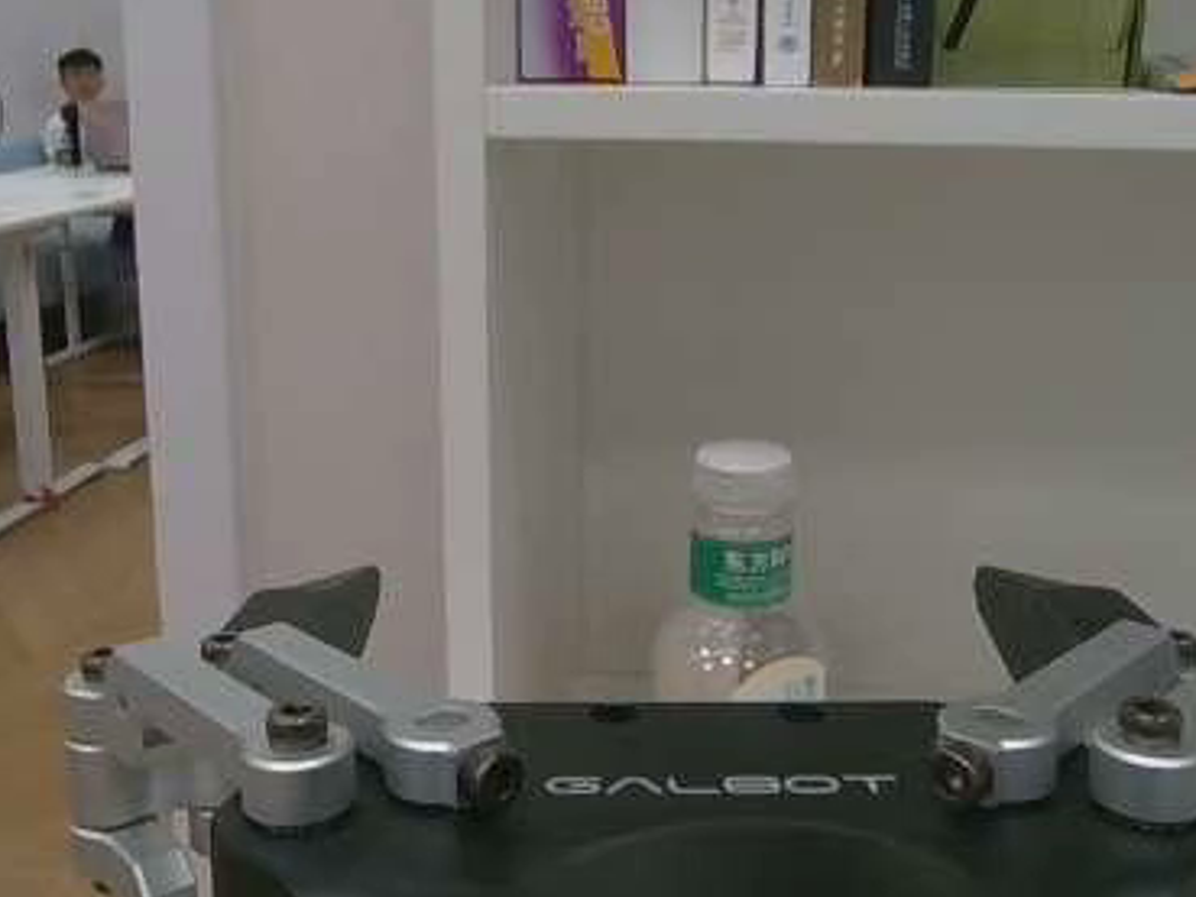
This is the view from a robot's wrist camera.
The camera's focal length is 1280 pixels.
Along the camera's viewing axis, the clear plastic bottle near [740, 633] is 0.50 m out.
